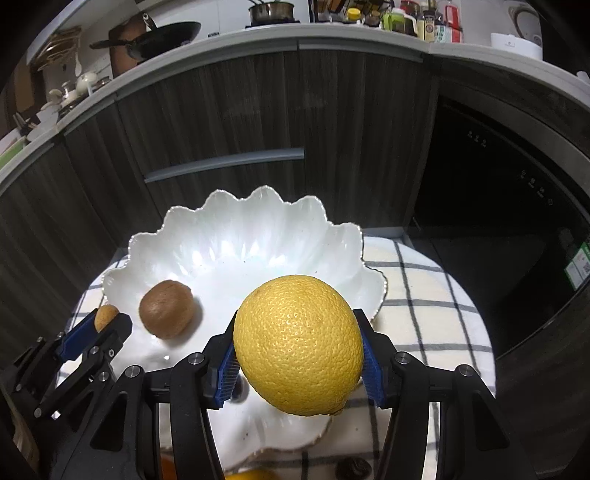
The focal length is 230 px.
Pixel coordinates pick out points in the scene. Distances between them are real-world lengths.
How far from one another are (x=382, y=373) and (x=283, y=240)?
213mm

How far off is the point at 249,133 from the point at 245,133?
0.037 feet

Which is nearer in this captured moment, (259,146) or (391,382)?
(391,382)

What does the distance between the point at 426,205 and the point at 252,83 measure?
0.668m

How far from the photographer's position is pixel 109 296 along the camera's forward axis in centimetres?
18.4

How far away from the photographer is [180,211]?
0.854 ft

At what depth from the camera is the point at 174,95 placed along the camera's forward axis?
0.471 metres

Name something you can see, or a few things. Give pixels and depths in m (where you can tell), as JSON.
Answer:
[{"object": "small round tan fruit", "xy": [106, 316]}, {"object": "brown kiwi", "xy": [167, 308], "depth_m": 0.186}, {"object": "white scalloped bowl", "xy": [240, 229], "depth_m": 0.279}, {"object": "large yellow lemon", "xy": [299, 345], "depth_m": 0.071}, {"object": "black appliance", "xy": [498, 222]}, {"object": "dark small fruit", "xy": [354, 468]}]

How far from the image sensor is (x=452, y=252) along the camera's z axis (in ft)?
1.829

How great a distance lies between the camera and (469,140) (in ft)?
1.261

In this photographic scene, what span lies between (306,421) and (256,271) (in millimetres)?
179

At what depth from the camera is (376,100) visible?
51.8 centimetres

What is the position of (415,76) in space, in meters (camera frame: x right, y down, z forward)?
(0.339, -0.515, 0.441)

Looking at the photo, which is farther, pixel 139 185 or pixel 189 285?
pixel 139 185

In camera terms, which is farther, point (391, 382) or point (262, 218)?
point (262, 218)

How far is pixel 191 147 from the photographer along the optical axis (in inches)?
24.15

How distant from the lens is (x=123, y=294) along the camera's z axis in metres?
0.202

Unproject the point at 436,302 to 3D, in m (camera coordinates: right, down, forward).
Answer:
(0.159, 0.055, 0.224)
